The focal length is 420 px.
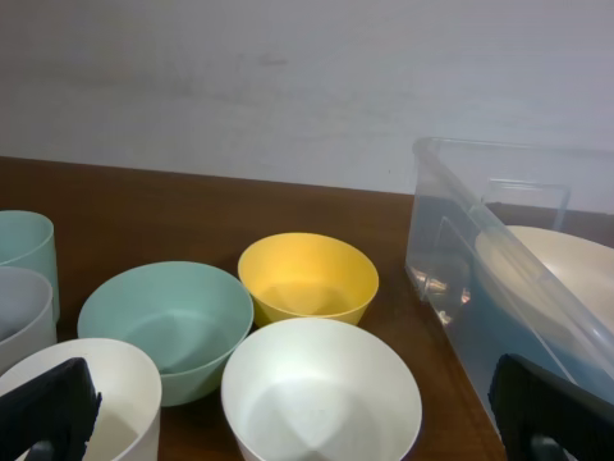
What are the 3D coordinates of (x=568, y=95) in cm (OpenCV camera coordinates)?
(35.5, -18.3, 56.7)

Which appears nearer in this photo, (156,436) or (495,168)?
(156,436)

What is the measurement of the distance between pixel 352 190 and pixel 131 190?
12.31 inches

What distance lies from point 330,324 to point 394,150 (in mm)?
375

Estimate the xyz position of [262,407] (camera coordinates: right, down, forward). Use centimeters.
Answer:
(-2.9, 11.7, 27.3)

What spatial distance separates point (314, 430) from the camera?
269 mm

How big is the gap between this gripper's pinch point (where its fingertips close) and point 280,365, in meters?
0.204

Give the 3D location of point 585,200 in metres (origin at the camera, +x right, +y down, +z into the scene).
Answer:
(0.303, -0.033, 0.456)

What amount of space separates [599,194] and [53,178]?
0.674 meters

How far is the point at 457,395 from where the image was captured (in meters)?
0.315

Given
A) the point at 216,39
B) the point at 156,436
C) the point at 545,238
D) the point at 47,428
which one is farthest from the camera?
the point at 216,39

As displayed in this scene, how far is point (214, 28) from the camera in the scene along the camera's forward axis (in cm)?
52.4

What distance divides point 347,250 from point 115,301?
0.662 ft

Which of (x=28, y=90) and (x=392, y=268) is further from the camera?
(x=28, y=90)

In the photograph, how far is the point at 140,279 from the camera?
328mm

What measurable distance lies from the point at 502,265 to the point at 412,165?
37.5 cm

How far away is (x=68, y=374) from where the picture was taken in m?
0.084

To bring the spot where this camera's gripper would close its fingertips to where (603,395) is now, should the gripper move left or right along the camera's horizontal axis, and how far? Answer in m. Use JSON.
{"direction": "right", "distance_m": 0.132}

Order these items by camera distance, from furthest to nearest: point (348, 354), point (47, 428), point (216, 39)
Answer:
point (216, 39) > point (348, 354) > point (47, 428)

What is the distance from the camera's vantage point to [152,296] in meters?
0.337

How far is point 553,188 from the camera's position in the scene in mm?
446

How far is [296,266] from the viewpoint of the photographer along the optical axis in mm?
407

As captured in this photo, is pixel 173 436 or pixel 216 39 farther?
pixel 216 39

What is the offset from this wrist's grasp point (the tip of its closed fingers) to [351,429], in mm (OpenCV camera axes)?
(32, 97, 177)

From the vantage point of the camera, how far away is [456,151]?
416 millimetres

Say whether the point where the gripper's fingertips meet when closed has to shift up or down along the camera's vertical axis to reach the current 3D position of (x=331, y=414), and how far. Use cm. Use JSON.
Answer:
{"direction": "down", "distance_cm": 9.0}

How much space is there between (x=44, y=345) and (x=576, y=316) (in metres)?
0.278
